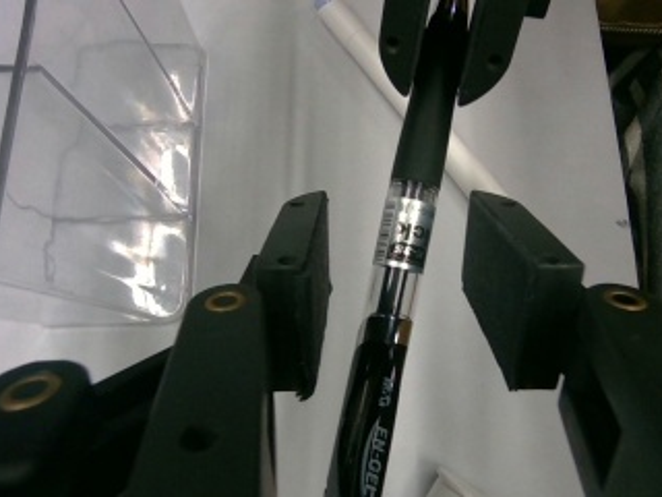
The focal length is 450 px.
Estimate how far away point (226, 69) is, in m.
0.204
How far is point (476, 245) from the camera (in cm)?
9.7
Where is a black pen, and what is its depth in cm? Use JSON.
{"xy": [360, 454], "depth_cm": 9.0}
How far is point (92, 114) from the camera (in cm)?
11.0
